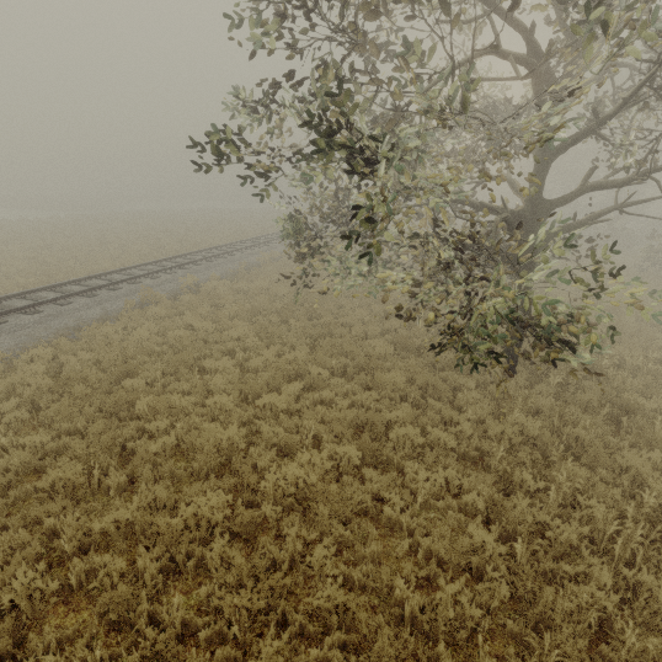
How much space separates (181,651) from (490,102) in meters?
14.4

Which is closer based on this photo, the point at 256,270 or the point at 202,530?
the point at 202,530

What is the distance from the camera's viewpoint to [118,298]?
1466 cm

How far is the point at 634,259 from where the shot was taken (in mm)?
28449

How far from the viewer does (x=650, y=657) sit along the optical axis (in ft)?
14.1

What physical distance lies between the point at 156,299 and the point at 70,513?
1055cm

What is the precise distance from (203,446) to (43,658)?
11.0 ft

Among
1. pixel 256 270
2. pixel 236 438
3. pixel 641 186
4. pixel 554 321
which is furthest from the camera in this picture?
pixel 641 186

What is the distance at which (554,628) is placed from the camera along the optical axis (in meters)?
4.54

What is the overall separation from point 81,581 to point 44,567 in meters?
0.50

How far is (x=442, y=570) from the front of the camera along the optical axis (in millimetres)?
5557

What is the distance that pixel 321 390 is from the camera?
32.0 ft

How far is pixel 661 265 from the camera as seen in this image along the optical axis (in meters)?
24.0

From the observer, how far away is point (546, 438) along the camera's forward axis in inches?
310

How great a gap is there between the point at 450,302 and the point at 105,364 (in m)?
8.66

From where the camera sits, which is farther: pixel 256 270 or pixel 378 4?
pixel 256 270

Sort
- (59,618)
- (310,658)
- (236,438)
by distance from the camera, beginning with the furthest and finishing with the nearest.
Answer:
(236,438)
(59,618)
(310,658)

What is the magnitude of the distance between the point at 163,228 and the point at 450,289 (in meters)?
34.1

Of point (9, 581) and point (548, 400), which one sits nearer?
point (9, 581)

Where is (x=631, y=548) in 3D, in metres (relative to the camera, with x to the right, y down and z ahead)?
(4.22, 3.05, 5.65)

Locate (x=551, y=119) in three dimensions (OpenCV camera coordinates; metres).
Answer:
(2.67, -2.55, 4.76)

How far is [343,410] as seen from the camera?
325 inches
